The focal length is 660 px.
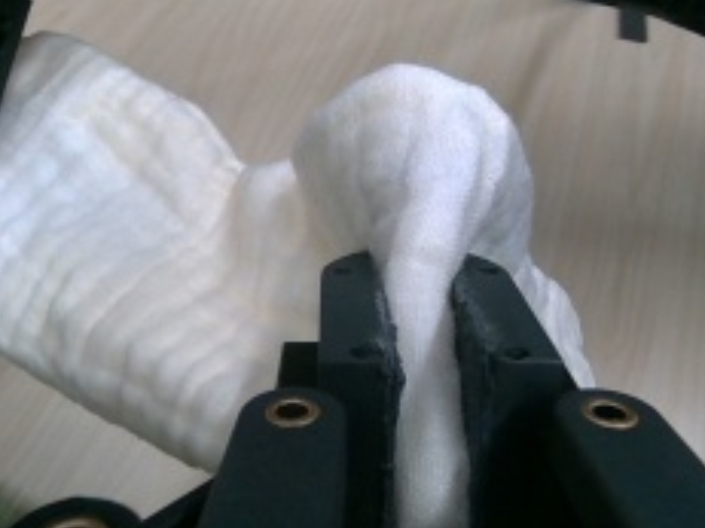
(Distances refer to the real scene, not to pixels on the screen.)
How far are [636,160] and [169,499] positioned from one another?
0.339m

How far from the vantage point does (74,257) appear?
143 mm

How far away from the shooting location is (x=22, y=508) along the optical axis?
28.2cm

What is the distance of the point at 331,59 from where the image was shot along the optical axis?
0.470 meters

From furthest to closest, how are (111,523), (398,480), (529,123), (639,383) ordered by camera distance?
(529,123), (639,383), (398,480), (111,523)

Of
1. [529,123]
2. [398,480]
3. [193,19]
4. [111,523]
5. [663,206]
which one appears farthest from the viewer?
[193,19]

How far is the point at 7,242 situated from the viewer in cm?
14.7

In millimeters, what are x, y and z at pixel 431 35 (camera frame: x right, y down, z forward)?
(59, -169, 490)

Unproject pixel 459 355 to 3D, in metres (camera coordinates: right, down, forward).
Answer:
(0.015, 0.013, 0.092)

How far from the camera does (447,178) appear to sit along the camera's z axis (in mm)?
109

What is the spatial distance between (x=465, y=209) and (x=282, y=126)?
1.100 ft

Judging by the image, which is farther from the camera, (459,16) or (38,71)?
(459,16)

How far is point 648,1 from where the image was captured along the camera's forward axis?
0.825ft

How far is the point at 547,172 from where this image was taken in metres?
0.413

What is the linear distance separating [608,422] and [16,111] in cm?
15.0

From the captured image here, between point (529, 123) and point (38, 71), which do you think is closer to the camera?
point (38, 71)

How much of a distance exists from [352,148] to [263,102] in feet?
1.121

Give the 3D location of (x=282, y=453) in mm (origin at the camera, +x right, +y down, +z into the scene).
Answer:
(-7, 18, 64)

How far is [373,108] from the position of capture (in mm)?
118

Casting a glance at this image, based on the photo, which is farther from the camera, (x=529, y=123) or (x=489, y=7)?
(x=489, y=7)

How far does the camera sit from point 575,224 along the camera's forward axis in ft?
1.279

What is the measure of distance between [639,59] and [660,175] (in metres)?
0.117

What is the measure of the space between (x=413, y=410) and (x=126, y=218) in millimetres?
85
